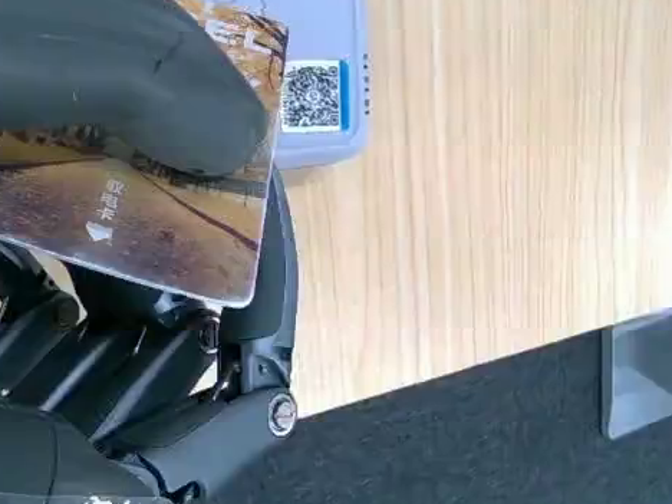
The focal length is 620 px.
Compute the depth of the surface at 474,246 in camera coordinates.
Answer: About 11.0 in.
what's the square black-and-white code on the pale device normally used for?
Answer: It's scanned with a camera or phone to read the data or link stored in it.
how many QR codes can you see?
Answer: Just one.
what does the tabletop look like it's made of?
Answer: It looks like light wood or a wood-grain laminate.
